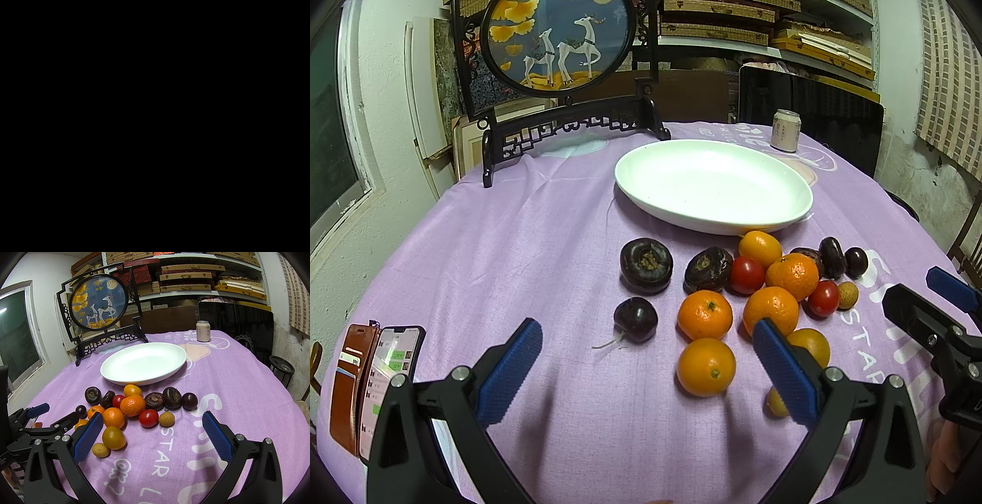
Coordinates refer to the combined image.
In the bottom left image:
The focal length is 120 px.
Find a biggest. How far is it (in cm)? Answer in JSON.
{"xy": [133, 405], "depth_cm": 19.0}
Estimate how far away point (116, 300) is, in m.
0.479
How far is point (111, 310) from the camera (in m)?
0.498
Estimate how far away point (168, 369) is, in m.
0.320
